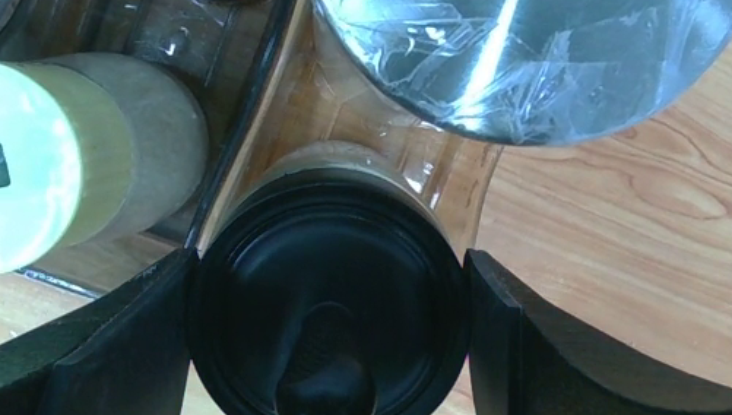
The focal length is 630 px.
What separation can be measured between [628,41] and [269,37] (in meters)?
0.169

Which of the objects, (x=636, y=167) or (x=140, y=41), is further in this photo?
(x=636, y=167)

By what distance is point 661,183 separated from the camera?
0.257 meters

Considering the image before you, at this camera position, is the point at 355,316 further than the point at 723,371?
No

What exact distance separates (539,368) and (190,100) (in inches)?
6.77

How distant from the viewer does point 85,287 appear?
0.245 m

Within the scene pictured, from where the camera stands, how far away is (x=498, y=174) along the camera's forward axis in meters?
0.251

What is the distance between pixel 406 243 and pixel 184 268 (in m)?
0.047

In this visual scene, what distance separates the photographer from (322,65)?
238 mm

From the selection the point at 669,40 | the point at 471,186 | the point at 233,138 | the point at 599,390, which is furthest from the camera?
the point at 471,186

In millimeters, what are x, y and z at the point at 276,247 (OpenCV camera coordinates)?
(-19, 8, 132)

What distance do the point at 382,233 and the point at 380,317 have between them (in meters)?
0.018

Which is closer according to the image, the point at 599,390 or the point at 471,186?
the point at 599,390

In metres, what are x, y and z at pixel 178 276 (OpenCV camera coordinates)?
(-0.038, 0.014, 0.127)

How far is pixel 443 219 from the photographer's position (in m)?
0.252

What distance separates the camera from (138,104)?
0.566ft

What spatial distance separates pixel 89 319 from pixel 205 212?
0.461 feet

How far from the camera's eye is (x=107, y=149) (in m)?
0.144

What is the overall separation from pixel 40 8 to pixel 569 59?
0.594 ft

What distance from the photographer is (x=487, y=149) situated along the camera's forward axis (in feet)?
0.817

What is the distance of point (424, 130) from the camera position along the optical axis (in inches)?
9.69

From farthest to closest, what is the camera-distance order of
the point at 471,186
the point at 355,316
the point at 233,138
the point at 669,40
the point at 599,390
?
the point at 471,186
the point at 233,138
the point at 355,316
the point at 669,40
the point at 599,390

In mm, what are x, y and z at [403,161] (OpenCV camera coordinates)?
(15, -18, 247)
